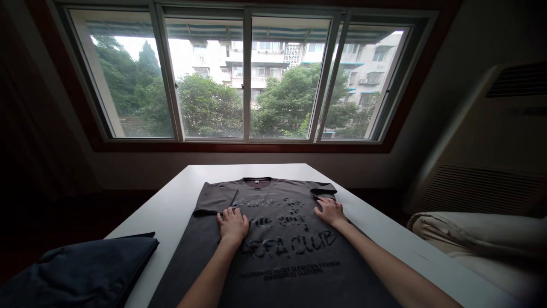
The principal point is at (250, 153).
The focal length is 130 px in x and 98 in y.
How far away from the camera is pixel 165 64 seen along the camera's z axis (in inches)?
43.79

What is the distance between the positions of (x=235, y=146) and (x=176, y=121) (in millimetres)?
689

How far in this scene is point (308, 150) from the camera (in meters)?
1.638

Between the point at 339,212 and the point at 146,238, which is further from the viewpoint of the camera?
the point at 339,212

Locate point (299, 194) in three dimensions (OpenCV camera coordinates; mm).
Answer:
(225, 247, 608)

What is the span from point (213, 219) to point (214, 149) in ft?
3.556

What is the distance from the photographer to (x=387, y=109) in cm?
143.6

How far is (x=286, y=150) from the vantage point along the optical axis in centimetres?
165.6

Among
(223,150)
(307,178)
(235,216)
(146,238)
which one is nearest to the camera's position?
(146,238)

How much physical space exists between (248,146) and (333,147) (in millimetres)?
1073

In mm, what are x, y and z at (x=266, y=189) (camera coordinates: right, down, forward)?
(84, 235, 651)

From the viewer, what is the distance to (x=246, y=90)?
1.210 metres

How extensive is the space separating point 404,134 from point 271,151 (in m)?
1.513

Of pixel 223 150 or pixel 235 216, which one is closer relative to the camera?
pixel 235 216

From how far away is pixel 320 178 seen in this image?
0.763 metres

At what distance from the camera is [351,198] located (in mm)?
571

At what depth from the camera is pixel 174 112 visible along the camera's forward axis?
4.283 feet

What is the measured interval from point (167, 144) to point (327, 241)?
160.7 centimetres

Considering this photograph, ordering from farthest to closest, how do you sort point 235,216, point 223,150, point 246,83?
point 223,150
point 246,83
point 235,216

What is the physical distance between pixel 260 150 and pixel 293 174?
771mm

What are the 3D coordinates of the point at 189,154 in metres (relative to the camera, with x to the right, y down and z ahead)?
(-0.665, 0.025, 1.471)

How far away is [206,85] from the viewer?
20.243 feet
